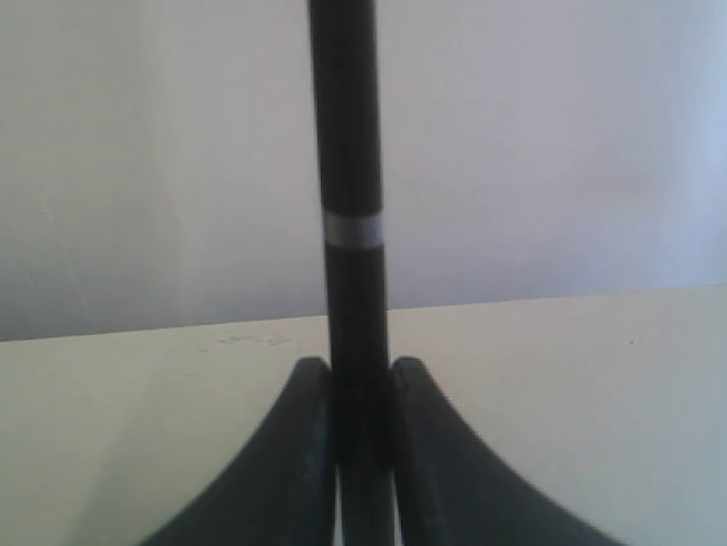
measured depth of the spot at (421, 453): 3.4 inches
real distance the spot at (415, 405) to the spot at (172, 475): 18.6 inches
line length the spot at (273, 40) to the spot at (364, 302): 20.6 inches
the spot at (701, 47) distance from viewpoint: 22.1 inches
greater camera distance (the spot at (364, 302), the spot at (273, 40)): The spot at (273, 40)
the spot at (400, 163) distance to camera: 24.9 inches
